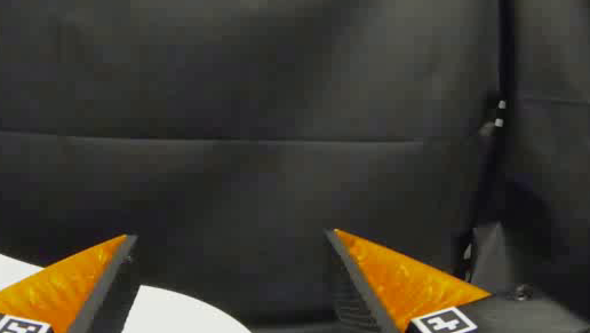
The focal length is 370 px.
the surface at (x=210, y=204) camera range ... 67.5 cm
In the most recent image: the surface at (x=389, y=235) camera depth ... 79.1 cm
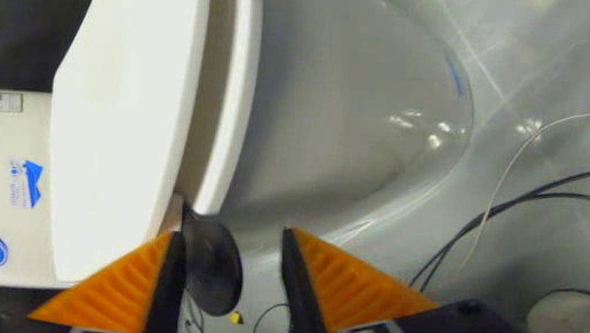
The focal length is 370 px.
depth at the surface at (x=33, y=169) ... 45.2 cm
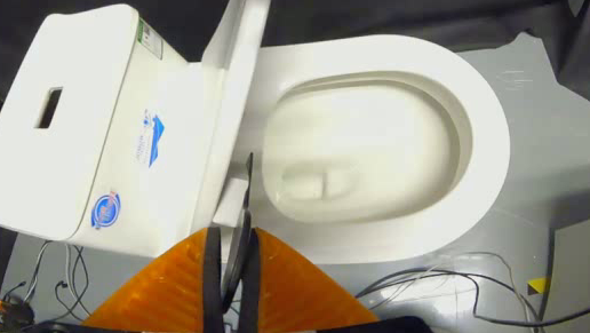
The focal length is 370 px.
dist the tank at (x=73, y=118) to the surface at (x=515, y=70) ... 109.1 cm
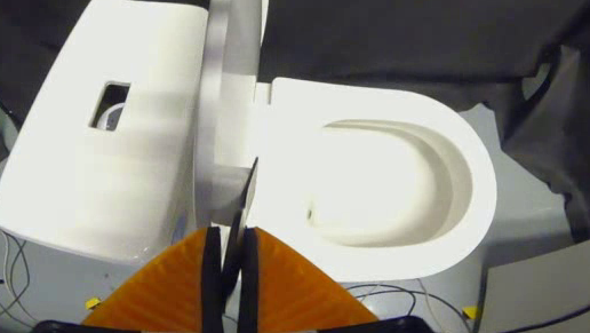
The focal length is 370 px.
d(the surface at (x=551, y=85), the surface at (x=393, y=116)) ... 78.8 cm
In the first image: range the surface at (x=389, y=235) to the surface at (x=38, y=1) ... 87.6 cm
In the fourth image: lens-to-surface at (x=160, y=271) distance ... 11.3 cm
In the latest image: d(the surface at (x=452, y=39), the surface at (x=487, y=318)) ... 89.5 cm
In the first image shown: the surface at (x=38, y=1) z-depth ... 48.7 cm
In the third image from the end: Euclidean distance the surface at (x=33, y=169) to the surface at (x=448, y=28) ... 65.8 cm
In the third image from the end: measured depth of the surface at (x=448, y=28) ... 49.2 cm
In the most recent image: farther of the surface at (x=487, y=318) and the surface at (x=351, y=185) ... the surface at (x=487, y=318)
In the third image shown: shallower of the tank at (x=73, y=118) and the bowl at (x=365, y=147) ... the tank
